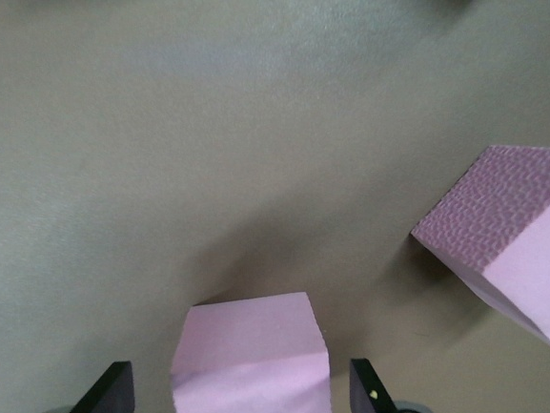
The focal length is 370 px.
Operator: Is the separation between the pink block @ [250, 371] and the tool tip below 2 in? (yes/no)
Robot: Yes
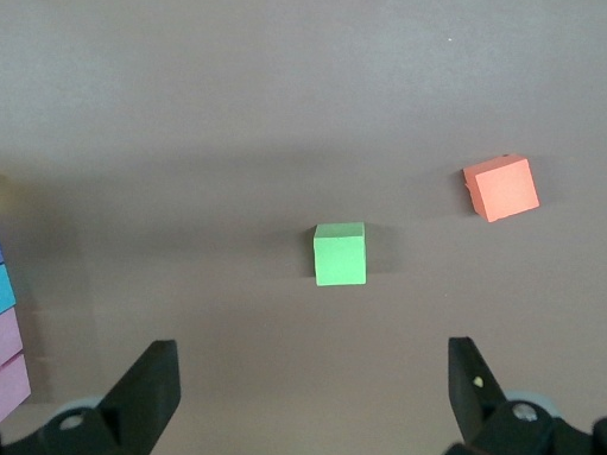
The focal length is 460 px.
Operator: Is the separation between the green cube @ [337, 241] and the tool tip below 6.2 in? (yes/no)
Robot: No
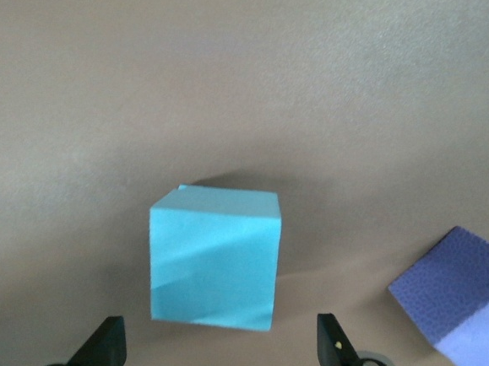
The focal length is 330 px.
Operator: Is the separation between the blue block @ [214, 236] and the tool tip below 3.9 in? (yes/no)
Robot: Yes
